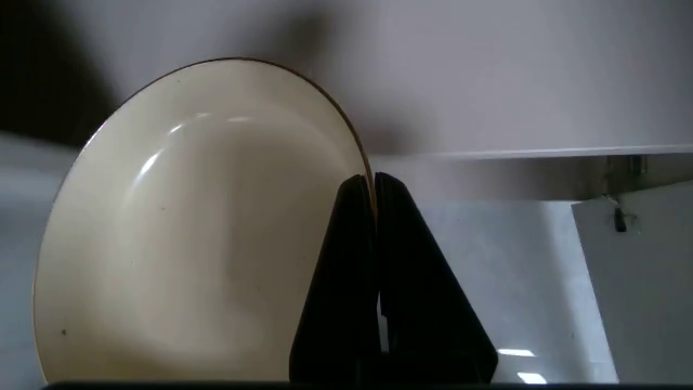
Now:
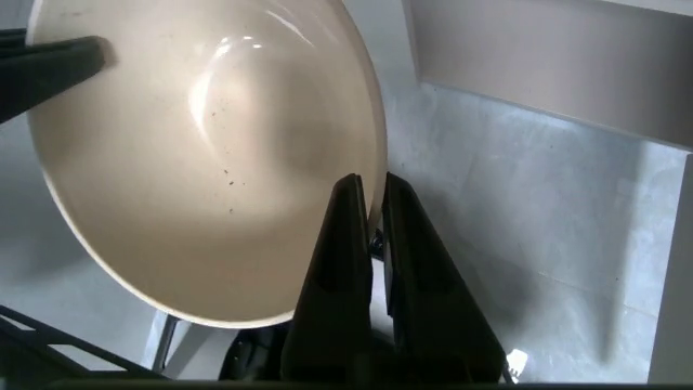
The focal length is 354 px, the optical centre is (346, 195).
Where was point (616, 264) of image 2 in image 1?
[565, 321]
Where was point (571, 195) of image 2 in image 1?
[494, 263]
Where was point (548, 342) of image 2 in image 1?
out of view
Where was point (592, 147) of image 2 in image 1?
[494, 212]
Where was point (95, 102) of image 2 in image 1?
out of view
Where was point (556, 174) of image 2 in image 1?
[472, 247]
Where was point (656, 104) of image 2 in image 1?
[523, 168]
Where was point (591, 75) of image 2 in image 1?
[455, 157]
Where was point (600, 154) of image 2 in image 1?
[504, 216]
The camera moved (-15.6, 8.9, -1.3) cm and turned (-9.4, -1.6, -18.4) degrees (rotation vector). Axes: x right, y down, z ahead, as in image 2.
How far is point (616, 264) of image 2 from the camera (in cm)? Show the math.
Match in image 1: (565, 321)
Lens distortion: small
With the camera's turn undone = (565, 321) rotated by (9.4, 1.6, 18.4) degrees = (525, 321)
Shift in x = 525 - 616 = -91 px
Pixels from centre = 525 - 346 = 179 px
Depth = (focal length × move right - pixels from centre × move ahead) / shift = (354 × (-15.6) - 179 × (-1.3)) / (-91) = (-5522.4 - (-232.7)) / (-91) = -5289.7 / (-91) = 58.1 cm
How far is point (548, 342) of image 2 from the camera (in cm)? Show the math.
Match in image 1: out of view, so can't triangulate
Depth by eye ≈ 61.8 cm
